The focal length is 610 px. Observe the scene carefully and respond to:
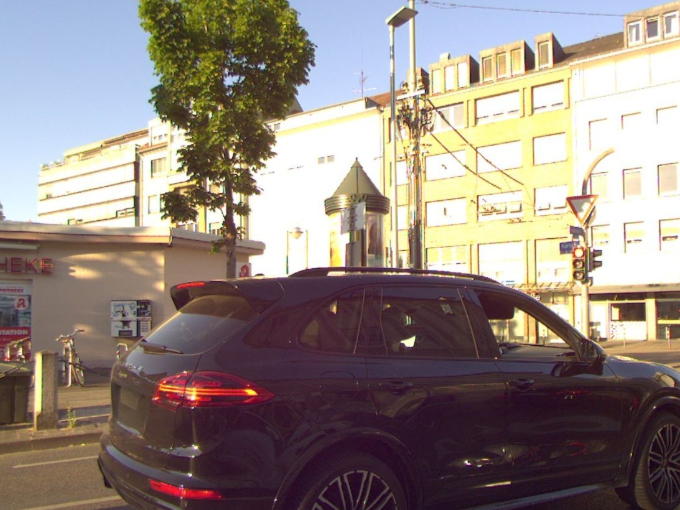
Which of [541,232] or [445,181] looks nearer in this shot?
[541,232]

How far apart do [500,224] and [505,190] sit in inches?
85.1

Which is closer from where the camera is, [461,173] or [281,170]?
[461,173]

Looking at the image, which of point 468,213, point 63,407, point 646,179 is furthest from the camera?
point 468,213

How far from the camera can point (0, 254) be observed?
55.2 feet

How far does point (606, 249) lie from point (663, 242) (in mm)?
2964

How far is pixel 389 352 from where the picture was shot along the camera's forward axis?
133 inches

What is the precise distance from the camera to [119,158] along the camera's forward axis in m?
61.6

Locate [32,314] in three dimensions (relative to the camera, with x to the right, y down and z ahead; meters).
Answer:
(-8.75, 1.62, 17.06)

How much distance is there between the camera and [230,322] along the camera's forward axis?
319 centimetres

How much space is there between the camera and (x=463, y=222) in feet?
137

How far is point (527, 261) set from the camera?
129 feet

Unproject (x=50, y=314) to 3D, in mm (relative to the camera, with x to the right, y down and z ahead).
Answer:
(-8310, 1643, 17247)

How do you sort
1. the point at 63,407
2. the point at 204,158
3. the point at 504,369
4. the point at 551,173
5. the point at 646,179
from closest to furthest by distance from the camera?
the point at 504,369, the point at 63,407, the point at 204,158, the point at 646,179, the point at 551,173

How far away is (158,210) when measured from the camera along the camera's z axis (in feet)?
34.7

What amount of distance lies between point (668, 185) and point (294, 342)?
4441 cm

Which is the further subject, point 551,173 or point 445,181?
point 445,181

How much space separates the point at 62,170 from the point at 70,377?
59.8 meters

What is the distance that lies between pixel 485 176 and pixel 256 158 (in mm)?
32072

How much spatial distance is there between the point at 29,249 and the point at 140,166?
44.6m

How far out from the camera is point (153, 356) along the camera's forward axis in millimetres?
3148

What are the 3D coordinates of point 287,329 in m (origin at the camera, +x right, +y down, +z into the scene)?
(-0.27, 0.37, 3.12)

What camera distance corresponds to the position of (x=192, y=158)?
33.1ft
